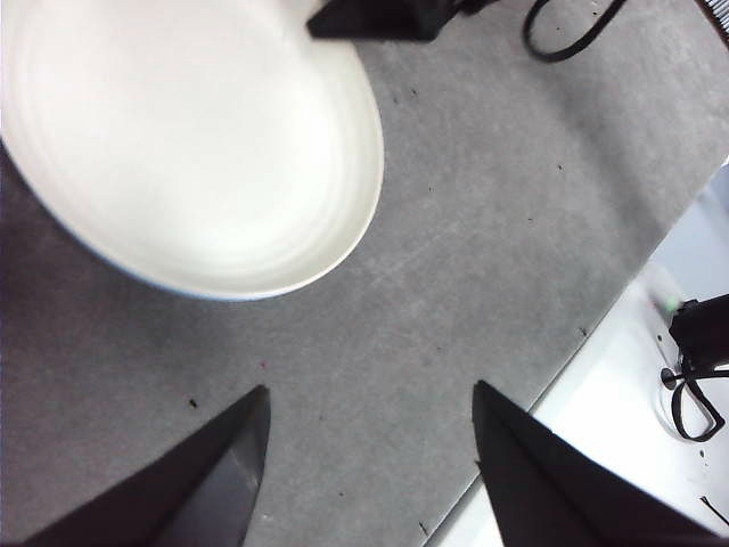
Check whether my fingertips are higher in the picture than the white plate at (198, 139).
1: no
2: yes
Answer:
1
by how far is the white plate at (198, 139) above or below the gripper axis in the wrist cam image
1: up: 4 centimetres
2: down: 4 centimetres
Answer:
1
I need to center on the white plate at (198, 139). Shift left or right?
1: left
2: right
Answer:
1
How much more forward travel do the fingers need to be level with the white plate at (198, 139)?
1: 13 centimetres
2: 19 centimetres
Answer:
2
